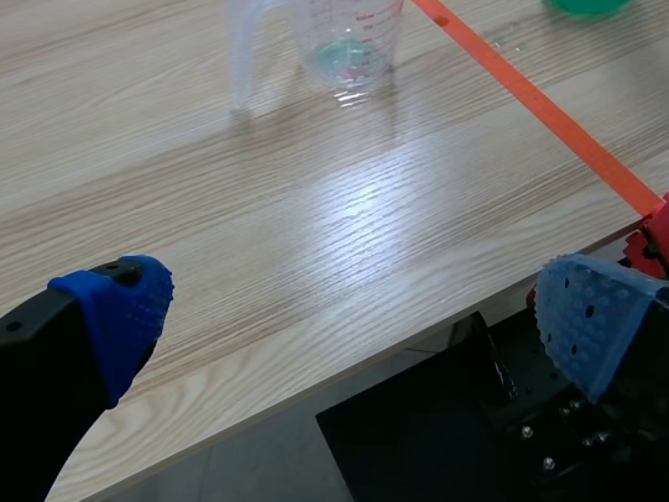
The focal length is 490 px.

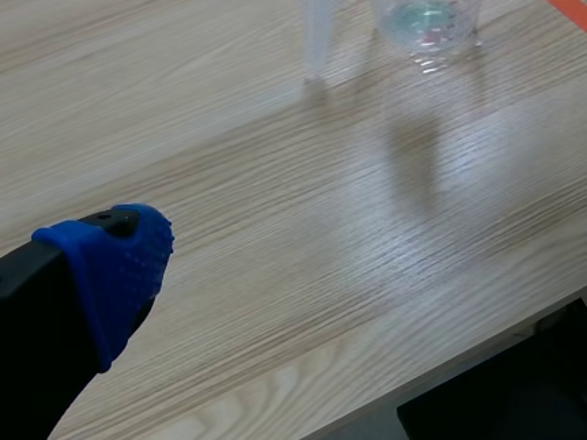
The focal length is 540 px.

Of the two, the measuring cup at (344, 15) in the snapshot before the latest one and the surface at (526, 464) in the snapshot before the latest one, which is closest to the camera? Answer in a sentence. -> The measuring cup at (344, 15) in the snapshot before the latest one is closer.
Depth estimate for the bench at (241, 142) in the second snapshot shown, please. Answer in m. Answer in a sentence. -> That's 0.360 m.
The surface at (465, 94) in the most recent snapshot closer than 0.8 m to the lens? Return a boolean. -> true
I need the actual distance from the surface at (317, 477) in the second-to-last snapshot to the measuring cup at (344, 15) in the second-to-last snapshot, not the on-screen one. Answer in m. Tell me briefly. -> Approximately 0.781 m.
